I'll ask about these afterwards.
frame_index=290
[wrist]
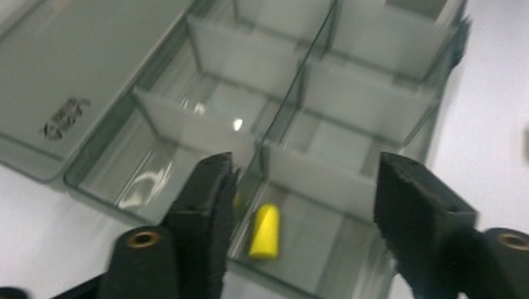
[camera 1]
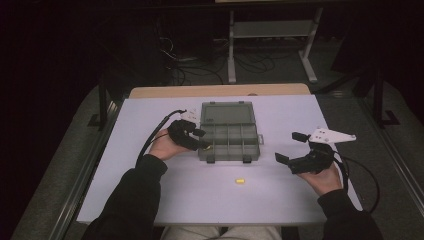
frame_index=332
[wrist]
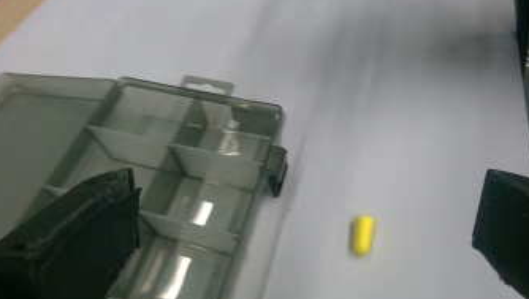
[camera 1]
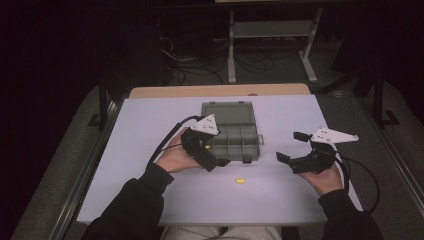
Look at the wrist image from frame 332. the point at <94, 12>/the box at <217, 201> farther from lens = The point at <94, 12>.
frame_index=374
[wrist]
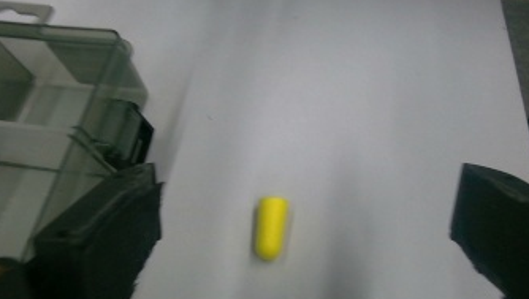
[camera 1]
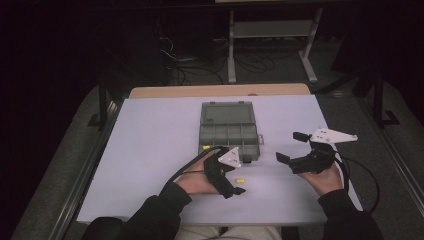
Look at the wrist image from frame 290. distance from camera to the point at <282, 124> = 171 millimeters.
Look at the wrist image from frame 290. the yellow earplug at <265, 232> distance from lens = 155 millimeters.
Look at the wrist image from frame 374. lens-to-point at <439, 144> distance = 164 millimeters.
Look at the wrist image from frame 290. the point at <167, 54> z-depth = 171 millimeters.
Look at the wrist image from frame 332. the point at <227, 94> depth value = 260 millimeters.
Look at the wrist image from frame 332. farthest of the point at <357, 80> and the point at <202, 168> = The point at <357, 80>.
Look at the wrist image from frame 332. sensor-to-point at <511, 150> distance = 260 millimeters.
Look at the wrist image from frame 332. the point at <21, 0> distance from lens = 425 millimeters.
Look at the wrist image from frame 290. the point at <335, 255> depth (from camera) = 162 millimeters.
